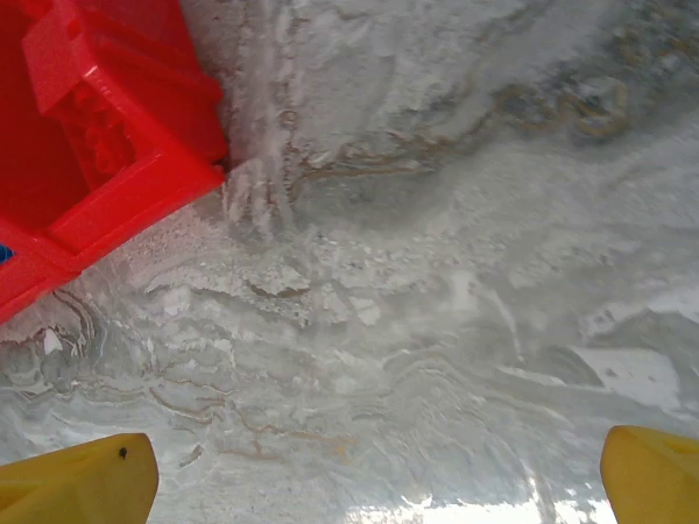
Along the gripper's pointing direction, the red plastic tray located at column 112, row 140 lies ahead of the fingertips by 7.2 inches.
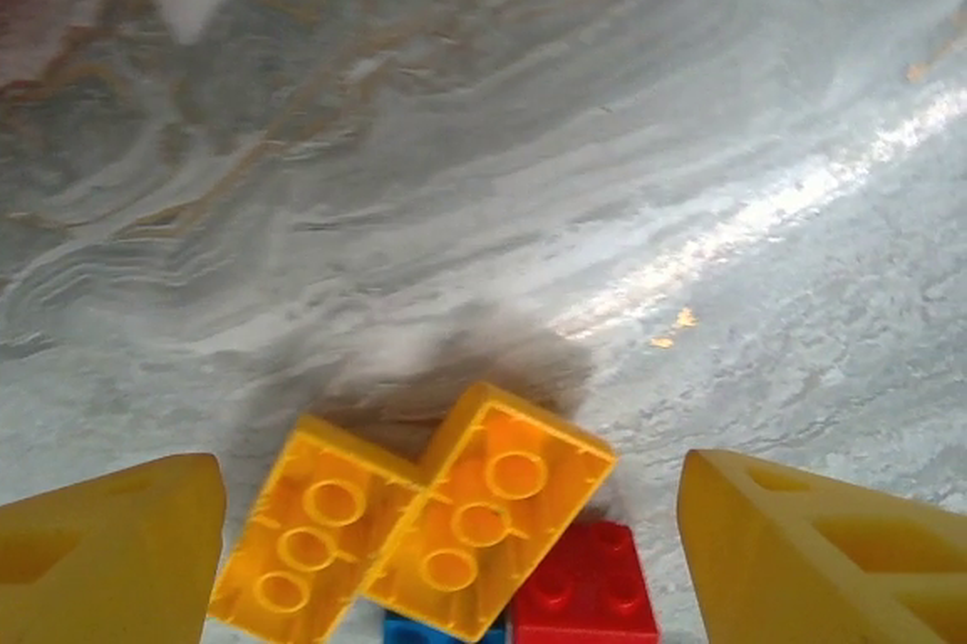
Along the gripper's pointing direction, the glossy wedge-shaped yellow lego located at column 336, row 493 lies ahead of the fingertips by 1.6 inches.
